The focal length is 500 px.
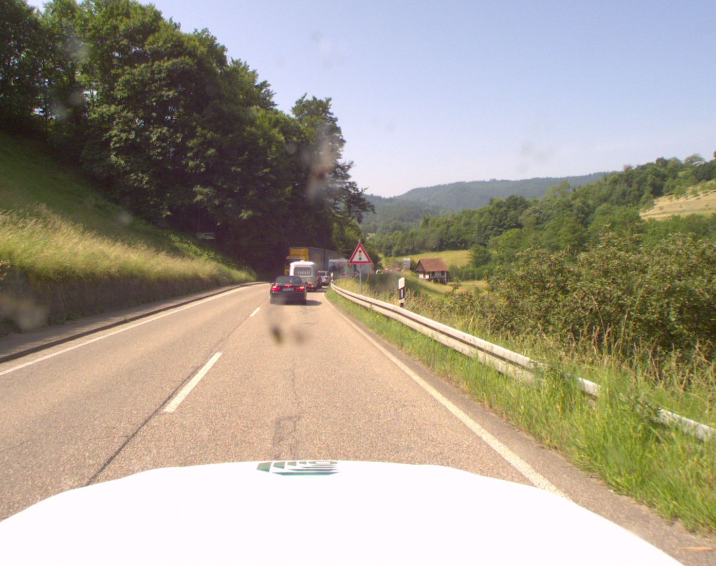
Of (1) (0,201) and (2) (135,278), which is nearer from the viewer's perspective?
(2) (135,278)

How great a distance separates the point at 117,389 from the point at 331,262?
179ft

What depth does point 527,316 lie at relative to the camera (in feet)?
41.9

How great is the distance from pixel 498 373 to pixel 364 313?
31.2ft

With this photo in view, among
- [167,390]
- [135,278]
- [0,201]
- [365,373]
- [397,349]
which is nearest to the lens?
[167,390]

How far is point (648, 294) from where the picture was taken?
12434 millimetres

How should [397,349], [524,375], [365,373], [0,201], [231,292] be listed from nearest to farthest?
1. [524,375]
2. [365,373]
3. [397,349]
4. [0,201]
5. [231,292]

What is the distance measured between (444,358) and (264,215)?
4906cm

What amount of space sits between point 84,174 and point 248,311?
47343 millimetres

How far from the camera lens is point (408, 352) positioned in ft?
30.5

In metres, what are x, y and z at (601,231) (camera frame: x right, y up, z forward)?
(5.95, 1.28, 13.38)

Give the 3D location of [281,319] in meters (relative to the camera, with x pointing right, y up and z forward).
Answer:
(-2.56, -1.17, 16.01)

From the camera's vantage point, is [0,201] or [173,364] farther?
[0,201]

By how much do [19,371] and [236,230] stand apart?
152 ft

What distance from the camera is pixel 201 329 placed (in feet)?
43.3

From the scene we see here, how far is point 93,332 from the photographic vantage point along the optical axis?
1223cm

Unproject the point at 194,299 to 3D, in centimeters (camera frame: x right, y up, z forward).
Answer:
(-867, -87, 2521)

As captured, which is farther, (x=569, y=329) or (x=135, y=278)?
(x=135, y=278)

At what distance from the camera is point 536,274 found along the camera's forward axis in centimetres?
1319

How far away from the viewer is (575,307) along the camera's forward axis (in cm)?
1162

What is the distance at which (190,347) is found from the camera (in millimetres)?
9778

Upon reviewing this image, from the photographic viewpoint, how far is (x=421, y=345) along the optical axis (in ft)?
28.2

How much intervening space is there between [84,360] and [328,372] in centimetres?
442
